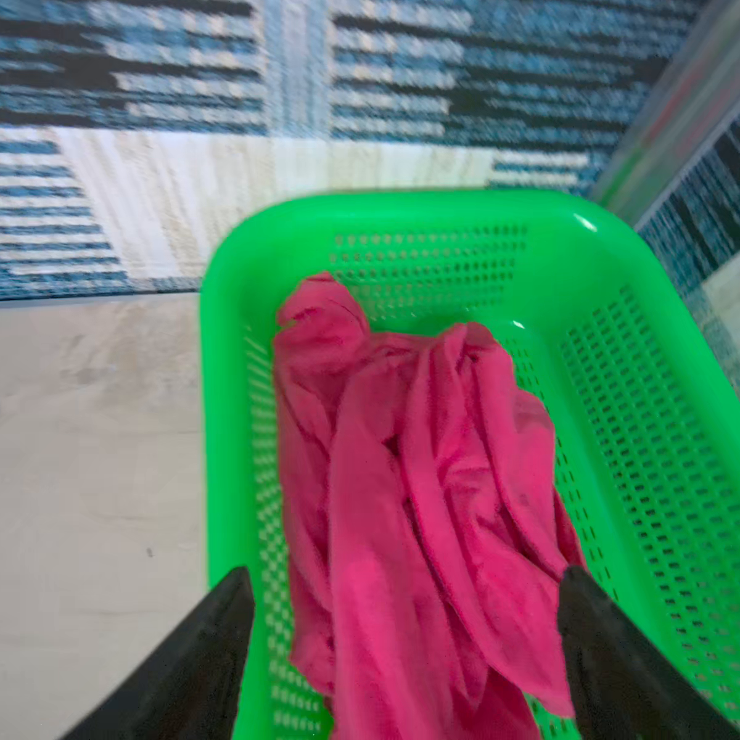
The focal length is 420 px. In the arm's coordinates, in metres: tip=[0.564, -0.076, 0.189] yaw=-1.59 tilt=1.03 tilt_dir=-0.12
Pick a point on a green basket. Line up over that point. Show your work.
Green basket: pixel (704, 550)
Spot straight below the gripper: (366, 620)
Offset right in the image ≈ 0.188 m
Offset up in the image ≈ 0.032 m
Image right, in the arm's axes = (cos(yaw), sin(yaw)) = (cos(-1.59), sin(-1.59)) = (-0.019, -1.000)
Image up, in the arm's axes = (-sin(yaw), cos(yaw)) = (1.000, -0.019)
Move = offset right * image right + offset up * image up = 0.188 * (-0.019, -1.000) + 0.032 * (1.000, -0.019) = (0.028, -0.189) m
Target = tip + move = (0.564, -0.076) + (0.028, -0.189) = (0.592, -0.265) m
Length of the move = sqrt(0.028^2 + (-0.189)^2) = 0.191 m
Lined up before the move (within 0.02 m)? 0.191 >= 0.02, so no
